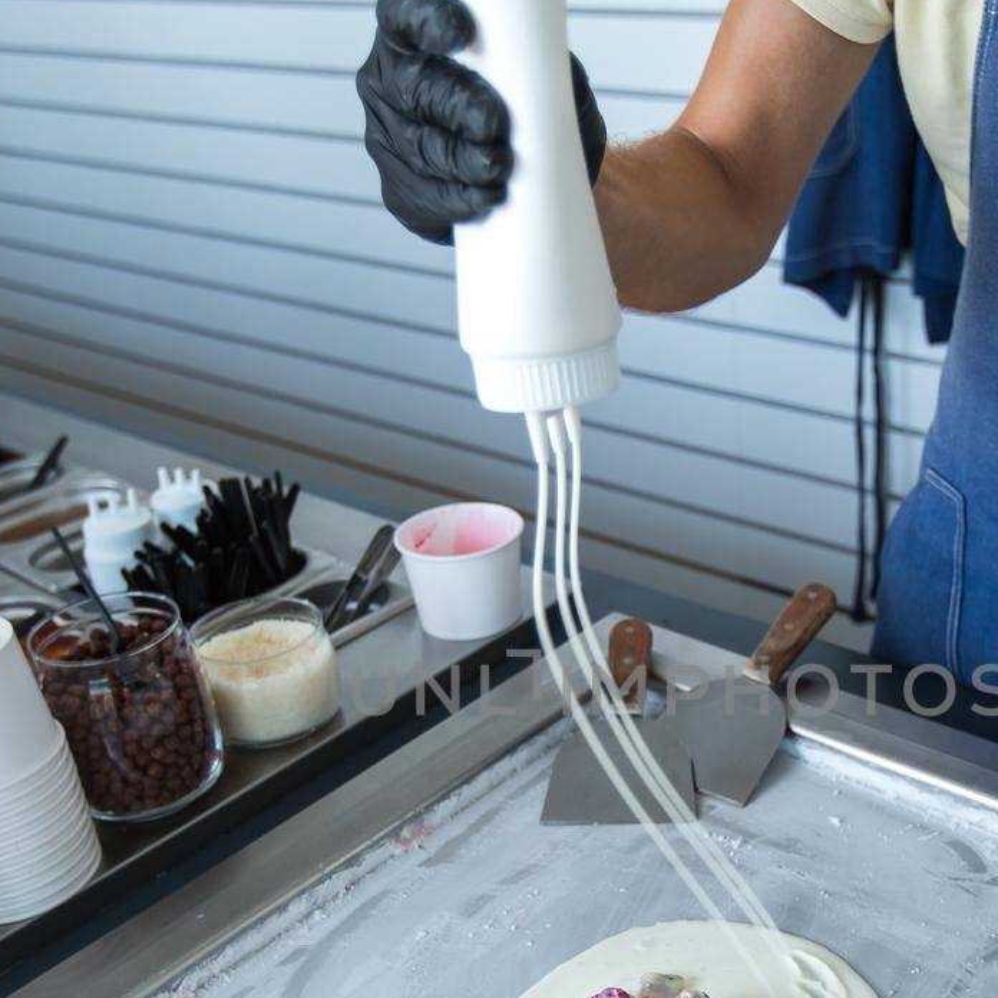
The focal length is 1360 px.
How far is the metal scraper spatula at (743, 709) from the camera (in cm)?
127.1
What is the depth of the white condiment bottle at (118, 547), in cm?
152.8
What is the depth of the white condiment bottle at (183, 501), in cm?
163.1
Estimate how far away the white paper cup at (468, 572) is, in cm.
145.1
